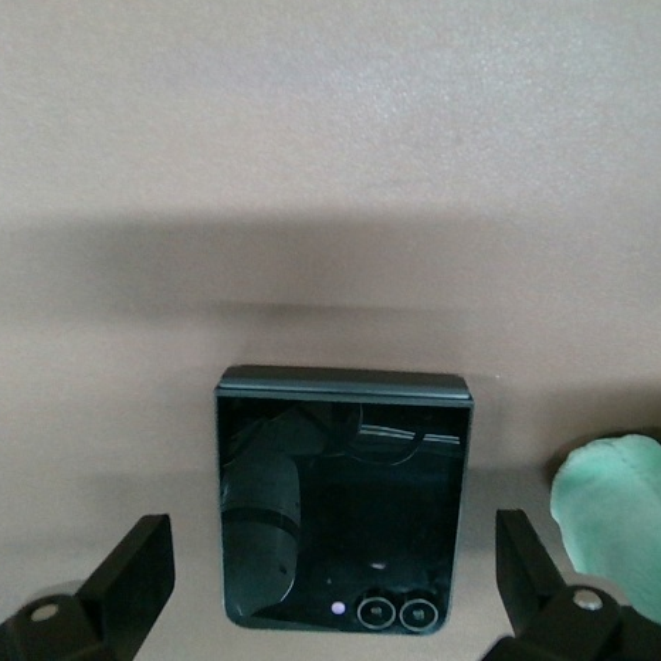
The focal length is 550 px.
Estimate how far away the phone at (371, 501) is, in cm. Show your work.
True span ≈ 7.0 cm
Edge pixels: (219, 495), (458, 505)
Span in the image = √((458 - 219)² + (505 - 495)²) = 239 px
Distance = focal length · true span / span in the image = 550 · 7.0 / 239 = 16.1 cm
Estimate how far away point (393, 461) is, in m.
0.16
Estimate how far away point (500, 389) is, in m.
0.16
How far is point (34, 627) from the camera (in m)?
0.10
